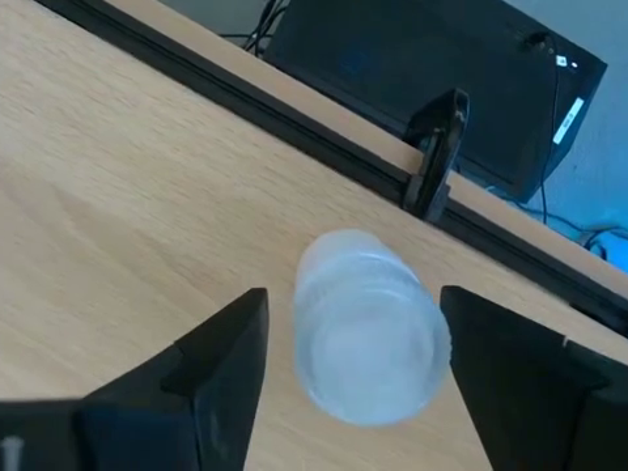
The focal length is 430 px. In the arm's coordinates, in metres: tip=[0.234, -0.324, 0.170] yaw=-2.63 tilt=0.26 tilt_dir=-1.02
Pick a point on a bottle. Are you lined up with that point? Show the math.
Bottle: at (372, 329)
Where the gripper would land: (357, 304)
Gap right in the image: about 0.001 m
Gap up in the image: about 0.000 m
Image right, in the arm's axes = (cos(yaw), sin(yaw)) = (cos(-2.63), sin(-2.63)) = (-0.872, -0.490)
Image up, in the arm's axes = (-sin(yaw), cos(yaw)) = (0.490, -0.872)
Move = gap right * image right + gap up * image up = 0.001 * (-0.872, -0.490) + 0.000 * (0.490, -0.872) = (-0.001, 0.000) m
New position = tip + move = (0.234, -0.324) + (-0.001, 0.000) = (0.233, -0.324) m
Length of the move = sqrt((-0.001)^2 + 0.000^2) = 0.001 m
Lined up (within 0.02 m)? 0.001 < 0.02, so yes
